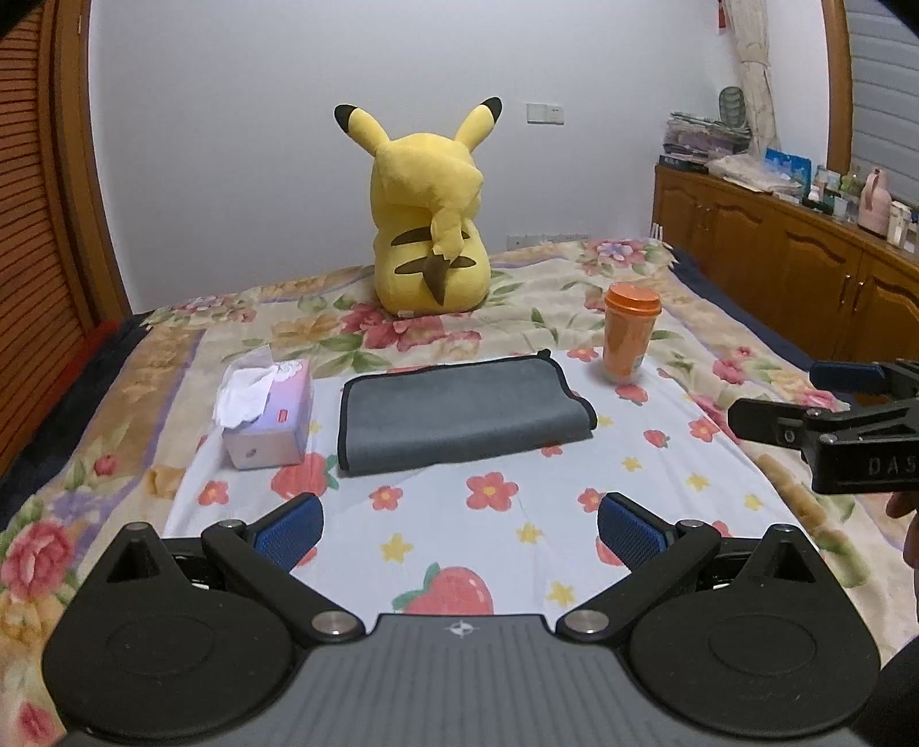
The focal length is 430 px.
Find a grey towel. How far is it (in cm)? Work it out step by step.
Position in the image: (489, 408)
Endpoints: (339, 429), (574, 396)
Size in pixels = √((574 − 339)² + (429 − 396)²) = 237 px
Physical size ≈ 29.7 cm
Depth = focal length × physical size ÷ size in pixels = 430 × 29.7 ÷ 237 = 53.9 cm
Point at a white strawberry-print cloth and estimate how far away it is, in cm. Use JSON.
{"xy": [499, 535], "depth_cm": 38.6}
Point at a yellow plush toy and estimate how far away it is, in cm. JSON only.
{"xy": [425, 180], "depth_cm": 66.9}
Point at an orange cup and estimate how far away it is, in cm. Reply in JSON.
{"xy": [633, 310], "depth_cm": 51.8}
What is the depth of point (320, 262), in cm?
167.7
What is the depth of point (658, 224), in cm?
182.3
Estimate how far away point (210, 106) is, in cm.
116.5
